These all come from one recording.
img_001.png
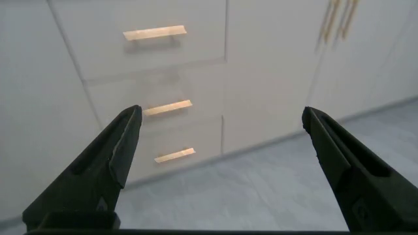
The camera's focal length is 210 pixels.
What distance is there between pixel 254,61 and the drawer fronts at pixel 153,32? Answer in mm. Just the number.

336

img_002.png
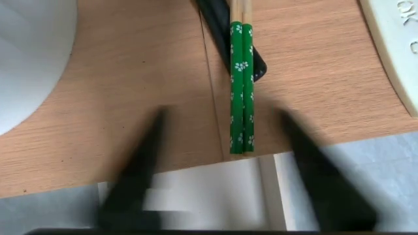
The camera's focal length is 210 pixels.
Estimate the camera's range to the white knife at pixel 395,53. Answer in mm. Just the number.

150

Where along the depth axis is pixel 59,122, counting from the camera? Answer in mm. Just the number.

145

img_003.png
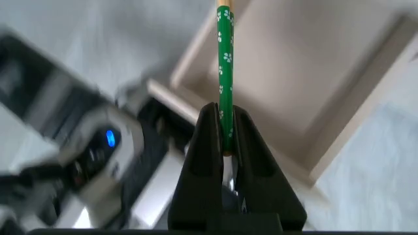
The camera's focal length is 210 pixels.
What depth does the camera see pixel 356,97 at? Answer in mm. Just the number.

416

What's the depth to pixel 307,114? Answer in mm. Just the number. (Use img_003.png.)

521

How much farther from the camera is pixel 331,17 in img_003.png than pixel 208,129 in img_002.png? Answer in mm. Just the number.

338

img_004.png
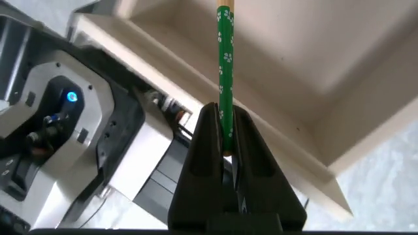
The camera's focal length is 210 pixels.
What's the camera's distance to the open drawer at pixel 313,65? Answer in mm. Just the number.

374

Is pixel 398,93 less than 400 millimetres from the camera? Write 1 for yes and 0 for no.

1

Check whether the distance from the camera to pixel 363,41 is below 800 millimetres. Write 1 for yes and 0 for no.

1

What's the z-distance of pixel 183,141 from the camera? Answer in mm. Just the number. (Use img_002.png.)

146

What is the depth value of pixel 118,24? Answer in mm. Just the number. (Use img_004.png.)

281

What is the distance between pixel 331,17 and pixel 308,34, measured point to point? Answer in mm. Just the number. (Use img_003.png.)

58

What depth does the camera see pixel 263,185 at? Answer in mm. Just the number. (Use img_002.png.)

535

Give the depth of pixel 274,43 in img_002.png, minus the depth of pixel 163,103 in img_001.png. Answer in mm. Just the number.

-495

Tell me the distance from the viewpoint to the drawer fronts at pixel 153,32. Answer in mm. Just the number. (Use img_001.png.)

521

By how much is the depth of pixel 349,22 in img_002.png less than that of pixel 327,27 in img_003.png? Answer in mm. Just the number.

333

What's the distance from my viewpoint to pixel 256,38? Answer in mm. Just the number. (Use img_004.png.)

379

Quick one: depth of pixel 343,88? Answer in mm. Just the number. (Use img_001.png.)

991

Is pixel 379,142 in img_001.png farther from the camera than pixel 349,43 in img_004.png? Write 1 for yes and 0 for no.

1

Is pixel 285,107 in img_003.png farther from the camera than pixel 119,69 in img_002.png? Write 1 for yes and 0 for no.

1

